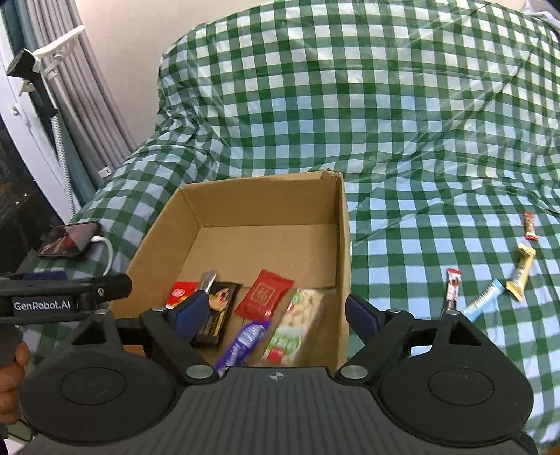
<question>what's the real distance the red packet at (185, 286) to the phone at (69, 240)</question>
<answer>22.3 centimeters</answer>
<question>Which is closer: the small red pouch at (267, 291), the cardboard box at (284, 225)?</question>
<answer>the small red pouch</answer>
